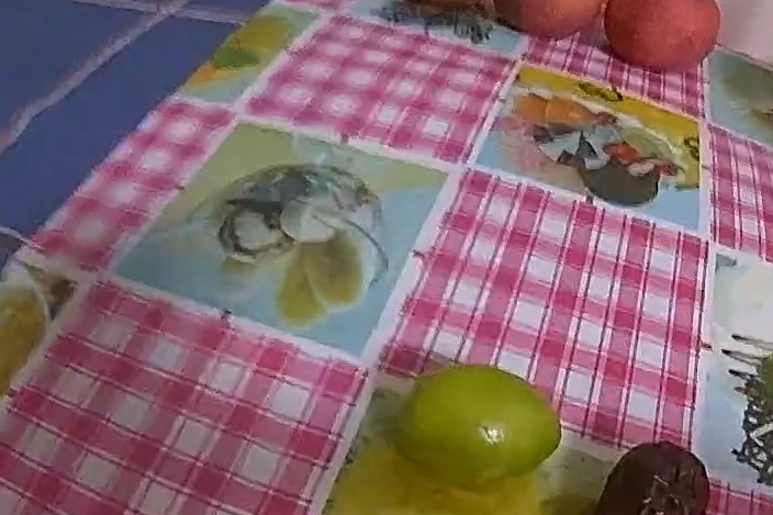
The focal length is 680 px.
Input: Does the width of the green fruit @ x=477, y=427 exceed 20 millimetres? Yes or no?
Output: yes
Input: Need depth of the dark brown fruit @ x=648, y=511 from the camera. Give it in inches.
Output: 7.8 inches or so.
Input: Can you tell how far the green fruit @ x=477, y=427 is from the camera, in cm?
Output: Depth: 20.4 centimetres.
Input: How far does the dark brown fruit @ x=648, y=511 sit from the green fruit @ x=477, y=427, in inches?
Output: Just about 2.3 inches.
